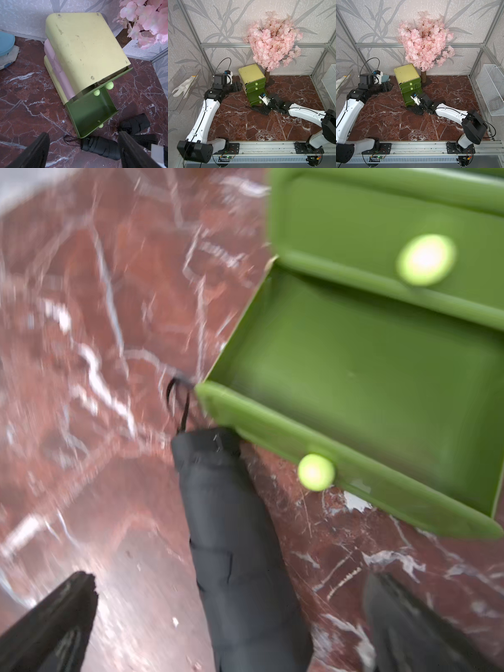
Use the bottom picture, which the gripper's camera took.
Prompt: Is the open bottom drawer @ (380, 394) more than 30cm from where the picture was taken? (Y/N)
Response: N

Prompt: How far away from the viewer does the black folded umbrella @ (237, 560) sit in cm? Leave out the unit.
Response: 16.8

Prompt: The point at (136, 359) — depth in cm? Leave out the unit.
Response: 27.7

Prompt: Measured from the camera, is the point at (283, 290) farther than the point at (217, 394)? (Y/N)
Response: Y

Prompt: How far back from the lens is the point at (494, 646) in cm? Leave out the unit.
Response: 19.8

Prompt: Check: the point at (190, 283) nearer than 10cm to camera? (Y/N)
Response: N

